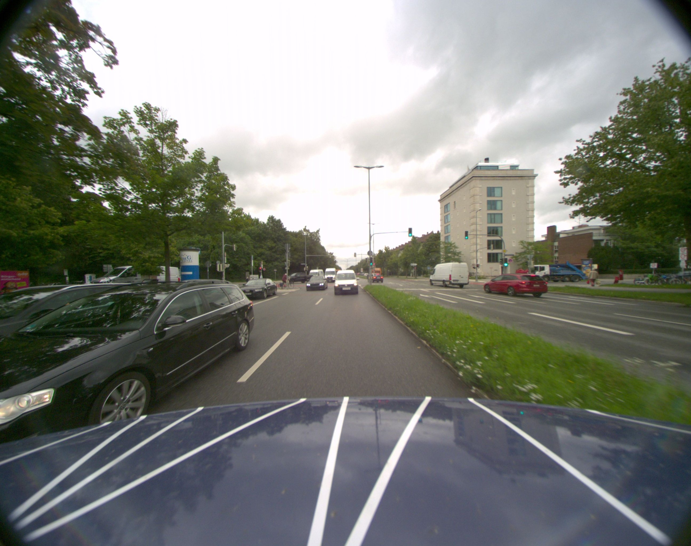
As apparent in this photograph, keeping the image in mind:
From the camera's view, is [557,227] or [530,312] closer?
[530,312]

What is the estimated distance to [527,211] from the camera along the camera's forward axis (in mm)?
51902

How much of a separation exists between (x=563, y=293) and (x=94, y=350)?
2363 centimetres

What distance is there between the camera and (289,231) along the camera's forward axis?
65290 mm

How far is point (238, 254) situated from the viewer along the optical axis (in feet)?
167

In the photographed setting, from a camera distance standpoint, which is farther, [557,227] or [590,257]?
[557,227]

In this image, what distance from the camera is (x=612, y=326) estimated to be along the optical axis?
23.5 ft

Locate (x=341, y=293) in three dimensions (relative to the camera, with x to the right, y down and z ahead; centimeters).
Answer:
(-39, 127, 1719)

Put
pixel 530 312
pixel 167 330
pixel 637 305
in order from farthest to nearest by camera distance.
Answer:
pixel 637 305
pixel 530 312
pixel 167 330

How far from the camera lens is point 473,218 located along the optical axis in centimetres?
5253

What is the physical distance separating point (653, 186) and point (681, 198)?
1.20 meters

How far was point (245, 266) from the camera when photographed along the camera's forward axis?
51540 mm

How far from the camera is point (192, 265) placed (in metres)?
20.3

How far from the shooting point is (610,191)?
13272mm

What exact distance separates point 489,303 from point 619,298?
8.43 metres

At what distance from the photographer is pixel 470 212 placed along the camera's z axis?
175 feet

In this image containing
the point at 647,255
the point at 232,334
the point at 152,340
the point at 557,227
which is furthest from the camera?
the point at 557,227

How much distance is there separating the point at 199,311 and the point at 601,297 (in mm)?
21086

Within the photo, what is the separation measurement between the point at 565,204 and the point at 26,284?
31075 millimetres

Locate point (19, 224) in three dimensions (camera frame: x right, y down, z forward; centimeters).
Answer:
(-1503, -237, 1114)

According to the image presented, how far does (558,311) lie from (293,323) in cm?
1064

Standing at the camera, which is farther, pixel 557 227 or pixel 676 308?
pixel 557 227

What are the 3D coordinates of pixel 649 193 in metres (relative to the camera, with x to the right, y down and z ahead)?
(13.45, -3.63, 10.79)
